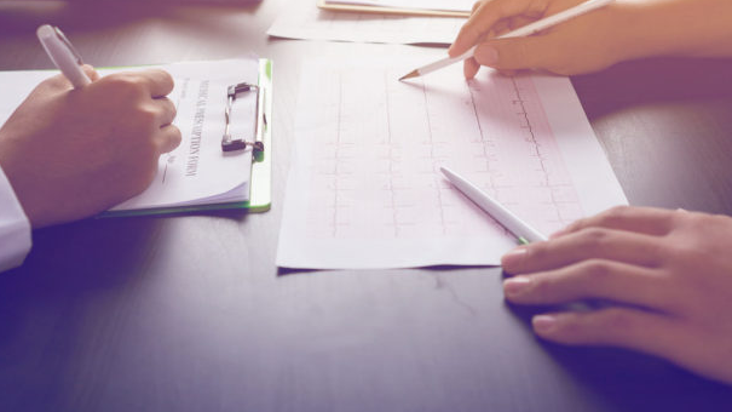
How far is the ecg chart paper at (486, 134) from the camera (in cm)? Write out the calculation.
Edges: (282, 202), (627, 202)
Real span parallel to the image plane ≈ 27.7 cm
Span in the image = 627 - 282 = 345 px
Focal length ≈ 740 px
Distance from the camera = focal length * real span / span in the image = 740 * 27.7 / 345 = 59.4 cm
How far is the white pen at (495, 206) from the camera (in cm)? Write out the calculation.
Edges: (440, 170), (535, 242)
Real span parallel to the image plane ≈ 8.6 cm
Span in the image = sqrt((535 - 440)^2 + (242 - 170)^2) = 119 px
Distance from the camera = focal length * real span / span in the image = 740 * 8.6 / 119 = 53.5 cm
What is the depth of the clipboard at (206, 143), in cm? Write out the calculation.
Edges: (112, 210), (266, 210)
Real span parallel to the image plane ≈ 12.1 cm
Span in the image = 266 - 112 = 154 px
Distance from the camera = focal length * real span / span in the image = 740 * 12.1 / 154 = 58.1 cm
